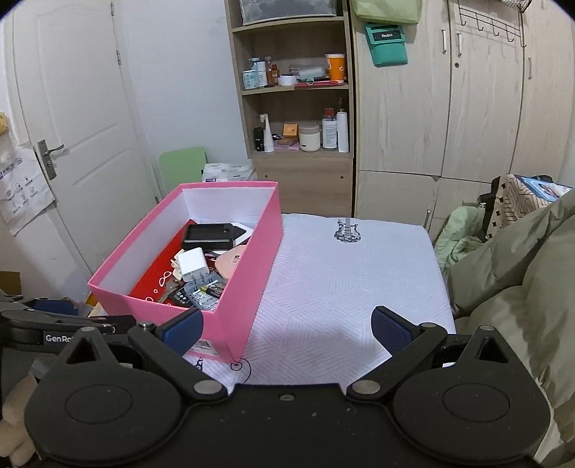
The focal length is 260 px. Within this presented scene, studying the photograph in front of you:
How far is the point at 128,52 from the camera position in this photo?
1.135 metres

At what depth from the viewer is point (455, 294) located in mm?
582

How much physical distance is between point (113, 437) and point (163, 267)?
1.368 feet

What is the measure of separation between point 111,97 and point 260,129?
0.987 metres

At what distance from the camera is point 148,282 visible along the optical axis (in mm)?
383

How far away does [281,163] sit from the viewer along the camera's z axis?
117.3 centimetres

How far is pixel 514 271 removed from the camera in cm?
38.5

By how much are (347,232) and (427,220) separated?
2.862 feet

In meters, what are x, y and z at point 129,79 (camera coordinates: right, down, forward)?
(-1.010, -1.116, 1.250)

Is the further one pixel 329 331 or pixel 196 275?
pixel 196 275

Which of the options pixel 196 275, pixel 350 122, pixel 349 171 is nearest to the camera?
pixel 196 275

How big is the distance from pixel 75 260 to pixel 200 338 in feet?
4.186

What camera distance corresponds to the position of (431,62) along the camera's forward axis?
0.717 metres

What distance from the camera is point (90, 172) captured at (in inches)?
44.39

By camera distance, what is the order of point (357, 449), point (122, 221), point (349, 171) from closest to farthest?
point (357, 449), point (349, 171), point (122, 221)

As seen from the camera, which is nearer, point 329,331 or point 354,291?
point 329,331

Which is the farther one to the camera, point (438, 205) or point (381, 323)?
point (438, 205)

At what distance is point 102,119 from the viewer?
1.137 m

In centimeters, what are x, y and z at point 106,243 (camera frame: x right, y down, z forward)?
(-103.2, -4.9, 130.3)

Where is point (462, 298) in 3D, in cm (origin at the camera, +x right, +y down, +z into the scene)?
(43.9, 11.5, 55.3)

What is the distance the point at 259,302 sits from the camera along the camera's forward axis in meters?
0.385

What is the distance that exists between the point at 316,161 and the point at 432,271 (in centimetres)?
85.2

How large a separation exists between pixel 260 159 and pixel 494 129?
1.081m
